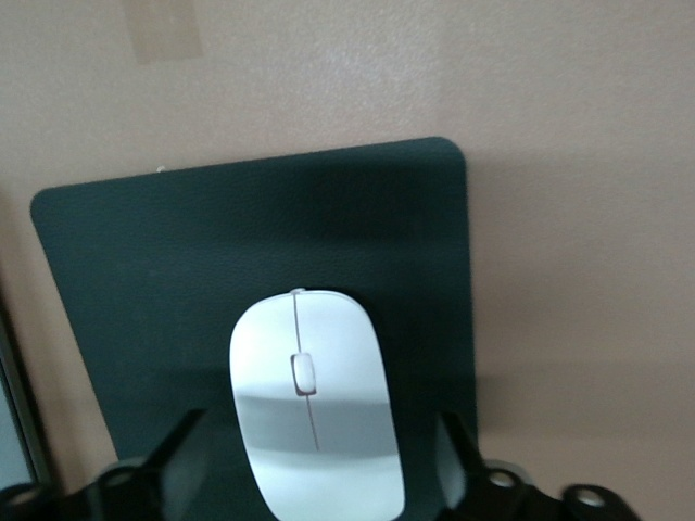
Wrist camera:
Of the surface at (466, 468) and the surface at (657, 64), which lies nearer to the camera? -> surface at (466, 468)
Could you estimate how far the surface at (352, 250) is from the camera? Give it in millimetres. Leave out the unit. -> 158
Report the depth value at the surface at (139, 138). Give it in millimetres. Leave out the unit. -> 150
